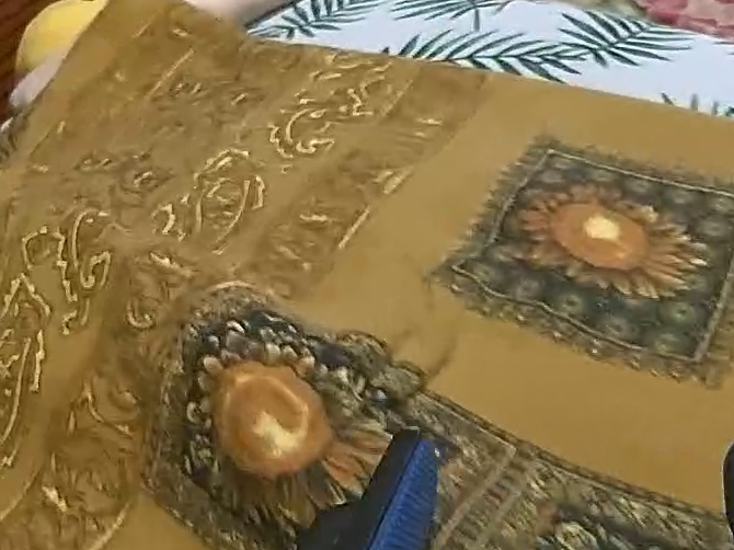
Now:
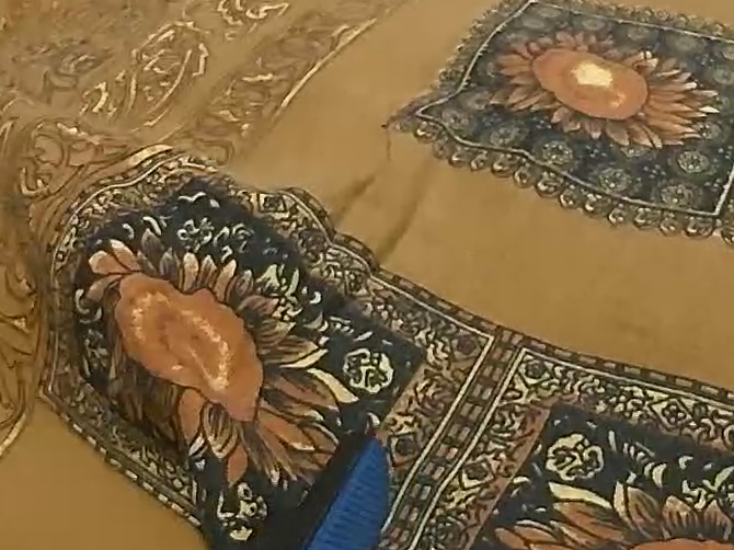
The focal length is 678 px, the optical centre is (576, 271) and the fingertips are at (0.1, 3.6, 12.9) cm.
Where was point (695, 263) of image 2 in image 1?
[677, 401]
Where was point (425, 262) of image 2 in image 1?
[462, 387]
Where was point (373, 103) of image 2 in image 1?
[415, 252]
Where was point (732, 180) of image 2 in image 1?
[712, 329]
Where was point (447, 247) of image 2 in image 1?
[479, 377]
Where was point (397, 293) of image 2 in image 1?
[438, 407]
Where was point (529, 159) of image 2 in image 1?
[547, 310]
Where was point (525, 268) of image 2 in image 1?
[541, 397]
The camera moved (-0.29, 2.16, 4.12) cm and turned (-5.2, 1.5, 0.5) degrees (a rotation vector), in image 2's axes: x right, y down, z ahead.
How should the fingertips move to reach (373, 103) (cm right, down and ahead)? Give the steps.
In image 1: (415, 252)
Lens distortion: too large to triangulate
Depth: about 18.6 cm
Right of the camera: about -5.9 cm
Down from the camera: about -4.9 cm
Offset = (right, down, depth) - fingertips = (-5.9, -4.9, 18.6) - (0.1, 3.6, 12.9) = (-6.0, -8.5, 5.7) cm
Is that point where the fingertips would close? no
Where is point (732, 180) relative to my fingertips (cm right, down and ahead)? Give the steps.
In image 1: (712, 329)
Lens distortion: small
Without the rotation = (712, 329) rotated by (5.2, -1.5, -0.5) degrees = (693, 266)
Disparity in y = 266 - 180 = 86 px
Pixels from centre = 266 - 271 = -5 px
Depth = (focal length * move down - pixels from centre * move ahead) / disparity = (678 * 2.16 - (-5) * 4.12) / 86 = (1464.48 - (-20.6)) / 86 = 1485.08 / 86 = 17.3 cm
Right of the camera = (x - centre x) * depth / focal length = (732 - 576) * 17.3 / 678 = 4.0 cm
Down from the camera = (y - centre y) * depth / focal length = (180 - 271) * 17.3 / 678 = -2.3 cm
Offset = (right, down, depth) - fingertips = (4.0, -2.3, 17.3) - (0.1, 3.6, 12.9) = (3.9, -5.9, 4.4) cm
Is that point where the fingertips would close? no
